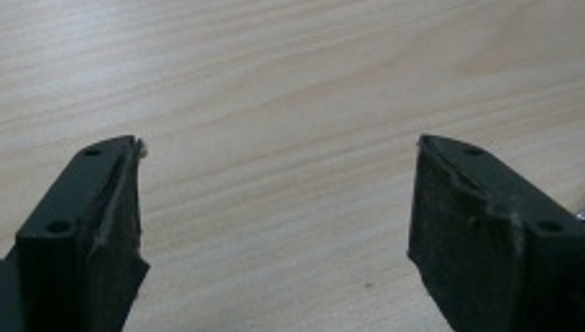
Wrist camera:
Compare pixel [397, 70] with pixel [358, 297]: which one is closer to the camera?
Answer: Pixel [358, 297].
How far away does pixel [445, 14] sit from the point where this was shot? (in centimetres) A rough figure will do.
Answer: 22cm.
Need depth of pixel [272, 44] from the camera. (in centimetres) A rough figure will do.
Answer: 19cm.
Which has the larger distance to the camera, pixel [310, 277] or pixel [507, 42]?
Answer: Pixel [507, 42].
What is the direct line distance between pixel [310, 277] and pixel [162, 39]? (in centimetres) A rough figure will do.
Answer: 10cm.
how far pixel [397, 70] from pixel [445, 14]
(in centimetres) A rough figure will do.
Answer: 4cm.
